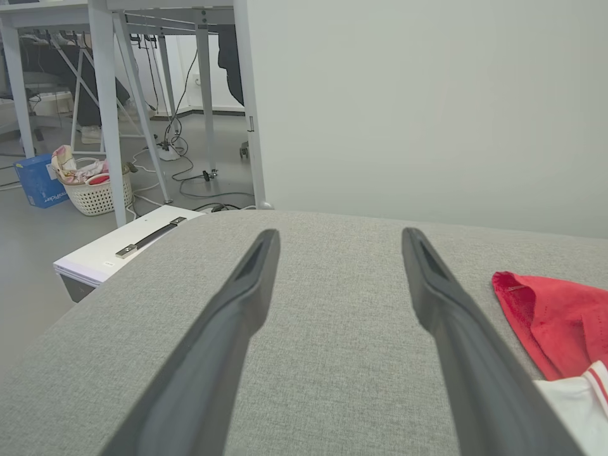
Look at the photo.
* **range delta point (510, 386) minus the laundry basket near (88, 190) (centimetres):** -120.2
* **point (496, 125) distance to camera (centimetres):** 54.3
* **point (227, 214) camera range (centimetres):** 51.6
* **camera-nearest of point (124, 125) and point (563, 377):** point (563, 377)
